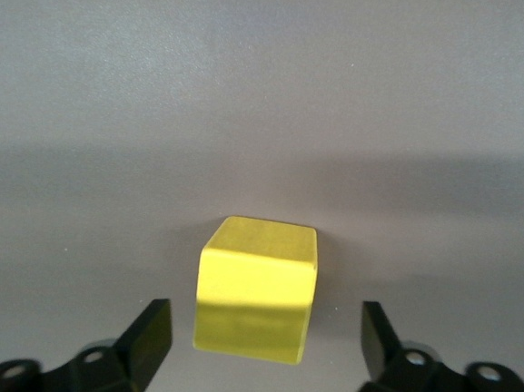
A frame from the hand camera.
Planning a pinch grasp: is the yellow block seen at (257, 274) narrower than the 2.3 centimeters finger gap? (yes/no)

No

